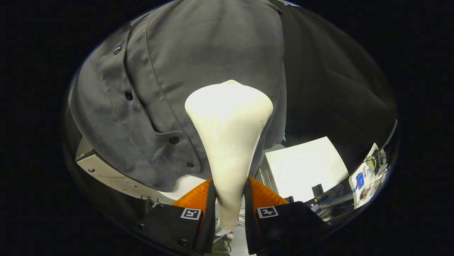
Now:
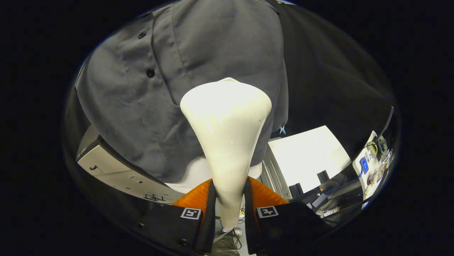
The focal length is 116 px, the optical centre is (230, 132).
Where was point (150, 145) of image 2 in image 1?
[140, 161]
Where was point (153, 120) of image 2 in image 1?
[139, 141]
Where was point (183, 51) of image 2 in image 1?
[159, 70]
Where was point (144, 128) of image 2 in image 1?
[132, 146]
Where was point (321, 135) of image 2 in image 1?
[321, 147]
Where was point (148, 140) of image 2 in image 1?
[137, 157]
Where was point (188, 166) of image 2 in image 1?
[178, 180]
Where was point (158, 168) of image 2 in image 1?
[149, 179]
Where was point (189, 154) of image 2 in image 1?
[177, 171]
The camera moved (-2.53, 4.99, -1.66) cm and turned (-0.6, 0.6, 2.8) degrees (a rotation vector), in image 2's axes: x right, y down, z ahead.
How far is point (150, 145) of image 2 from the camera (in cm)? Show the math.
Same point in image 1: (140, 161)
Lens distortion: too large to triangulate
Depth ≈ 21.5 cm
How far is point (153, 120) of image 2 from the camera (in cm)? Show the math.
Same point in image 1: (139, 141)
Lens distortion: too large to triangulate
Depth ≈ 17.8 cm
